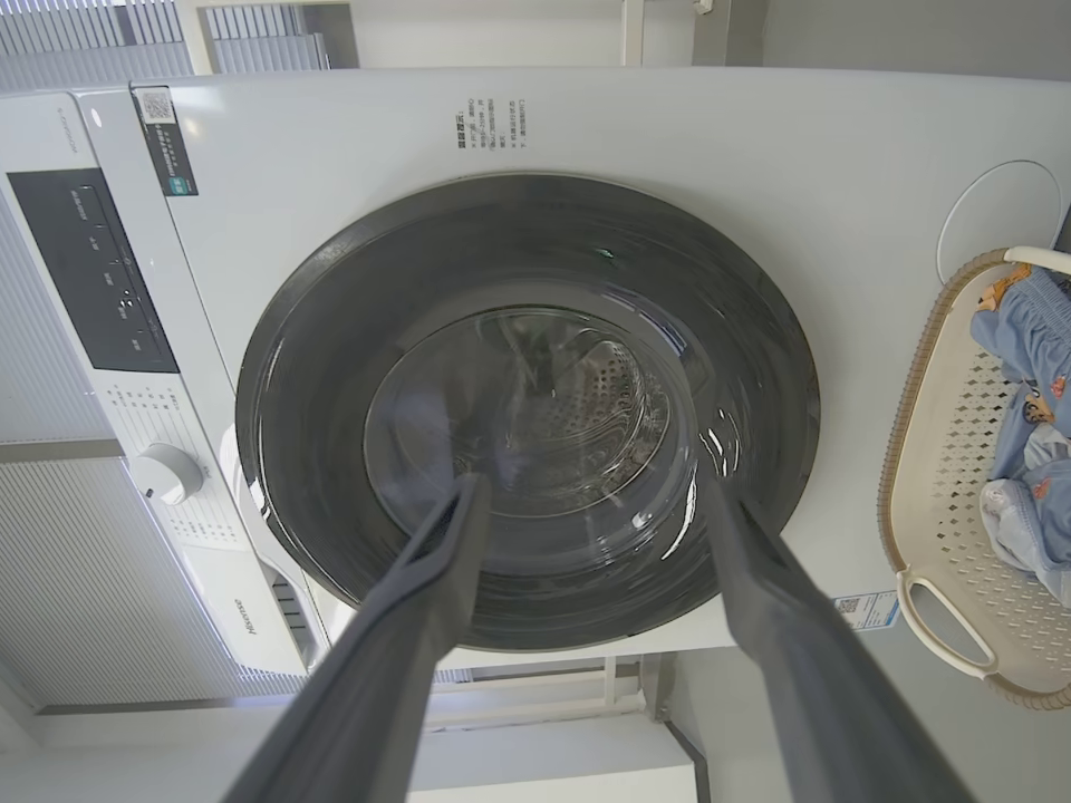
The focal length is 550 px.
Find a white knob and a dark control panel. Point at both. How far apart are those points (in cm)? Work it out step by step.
White knob: pixel (165, 474), depth ~ 44.6 cm
Dark control panel: pixel (90, 273), depth ~ 37.0 cm
Difference in the image plane ~ 14.9 cm
Depth difference = 44.6 - 37.0 = 7.6 cm
Distance = sqrt(difference in the image plane**2 + depth difference**2) = sqrt(14.9**2 + 7.6**2) = 16.7 cm
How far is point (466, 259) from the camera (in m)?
0.35
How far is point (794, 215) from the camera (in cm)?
39.2
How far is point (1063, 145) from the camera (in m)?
0.38
